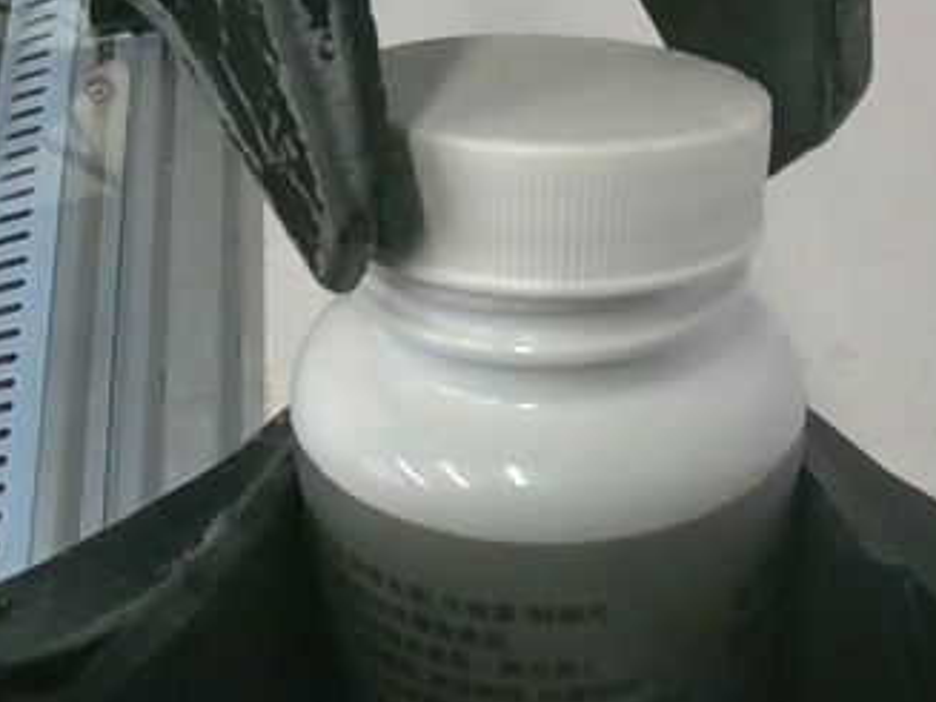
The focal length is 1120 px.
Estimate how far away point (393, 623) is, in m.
0.101
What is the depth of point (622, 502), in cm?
9.2
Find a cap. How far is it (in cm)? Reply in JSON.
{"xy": [582, 164], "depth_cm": 8.5}
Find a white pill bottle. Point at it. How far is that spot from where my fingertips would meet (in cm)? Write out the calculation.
Where the fingertips would meet: at (554, 406), depth ≈ 14.9 cm
White pill bottle: at (551, 396), depth ≈ 9.3 cm
Forward = object depth − fingertip depth = 9.3 − 14.9 = -5.6 cm
Right of the fingertips ≈ 0.0 cm
Down from the fingertips ≈ -0.7 cm
Straight-line distance = √(forward² + right² + down²) = √((-5.6)² + 0.0² + (-0.7)²) = 5.6 cm
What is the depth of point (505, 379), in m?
0.093
